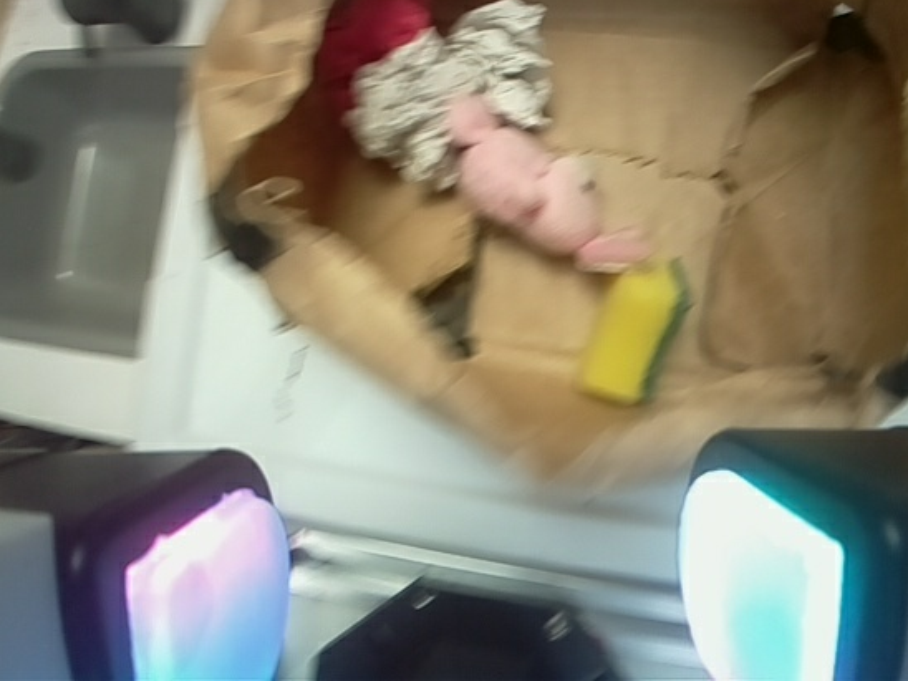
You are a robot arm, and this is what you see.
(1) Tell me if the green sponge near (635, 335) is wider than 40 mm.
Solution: no
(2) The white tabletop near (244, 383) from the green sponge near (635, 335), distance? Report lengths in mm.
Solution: 191 mm
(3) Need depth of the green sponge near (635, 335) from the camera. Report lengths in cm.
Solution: 20.9 cm
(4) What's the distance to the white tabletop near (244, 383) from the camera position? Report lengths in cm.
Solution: 27.4 cm
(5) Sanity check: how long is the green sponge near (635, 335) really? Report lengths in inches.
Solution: 2.3 in
